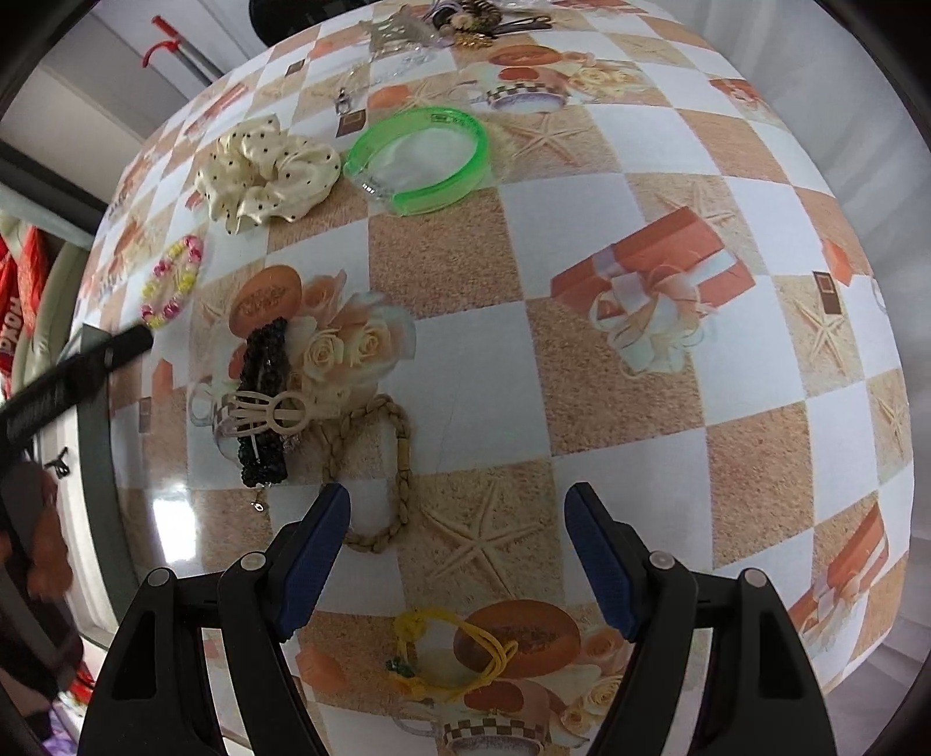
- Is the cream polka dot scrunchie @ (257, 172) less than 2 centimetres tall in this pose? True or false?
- False.
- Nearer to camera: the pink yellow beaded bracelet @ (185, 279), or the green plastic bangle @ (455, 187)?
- The green plastic bangle.
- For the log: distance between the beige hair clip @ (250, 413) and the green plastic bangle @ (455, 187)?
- 13.6 centimetres.
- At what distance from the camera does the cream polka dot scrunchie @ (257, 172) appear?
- 15.5 centimetres.
